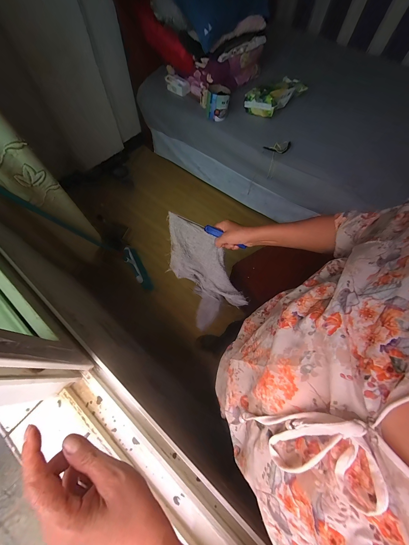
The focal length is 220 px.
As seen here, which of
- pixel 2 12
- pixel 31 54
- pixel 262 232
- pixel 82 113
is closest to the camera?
pixel 262 232

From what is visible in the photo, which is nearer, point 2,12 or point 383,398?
point 383,398

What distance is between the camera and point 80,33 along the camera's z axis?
1.202 metres

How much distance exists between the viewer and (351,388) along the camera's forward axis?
0.176 m

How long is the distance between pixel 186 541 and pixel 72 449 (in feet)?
0.821

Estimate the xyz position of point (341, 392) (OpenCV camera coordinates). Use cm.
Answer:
(11.5, 10.0, 18.1)

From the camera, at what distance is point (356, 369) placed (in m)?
0.183

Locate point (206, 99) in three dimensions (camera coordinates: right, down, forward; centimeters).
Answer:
(1.3, -107.0, 133.5)

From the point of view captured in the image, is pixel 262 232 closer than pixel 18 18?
Yes

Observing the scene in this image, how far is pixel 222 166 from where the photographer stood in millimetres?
1476

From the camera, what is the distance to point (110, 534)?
181 mm

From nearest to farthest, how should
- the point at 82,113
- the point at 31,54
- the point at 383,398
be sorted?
the point at 383,398, the point at 31,54, the point at 82,113

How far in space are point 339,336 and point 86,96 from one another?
77.13 inches

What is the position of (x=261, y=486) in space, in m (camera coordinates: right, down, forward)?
(0.060, 0.225, 0.227)

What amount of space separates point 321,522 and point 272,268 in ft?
2.791

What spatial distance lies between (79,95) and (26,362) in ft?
5.974

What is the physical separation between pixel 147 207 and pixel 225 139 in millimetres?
828

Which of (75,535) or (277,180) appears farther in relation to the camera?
(277,180)

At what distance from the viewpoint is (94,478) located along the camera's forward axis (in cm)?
19.9

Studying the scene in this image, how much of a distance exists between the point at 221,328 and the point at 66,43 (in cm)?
184.6

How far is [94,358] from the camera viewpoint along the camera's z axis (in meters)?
0.387

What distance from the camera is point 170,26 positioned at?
1258 mm

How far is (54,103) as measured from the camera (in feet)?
4.449
